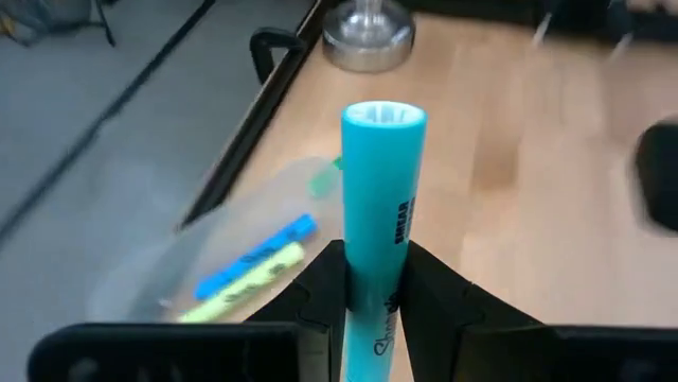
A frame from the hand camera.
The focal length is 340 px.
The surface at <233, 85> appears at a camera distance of 6 feet.
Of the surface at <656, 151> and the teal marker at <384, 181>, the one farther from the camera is the surface at <656, 151>.
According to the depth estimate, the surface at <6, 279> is 4 feet from the camera.
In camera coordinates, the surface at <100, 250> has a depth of 4 feet.
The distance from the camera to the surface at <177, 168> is 5 feet.
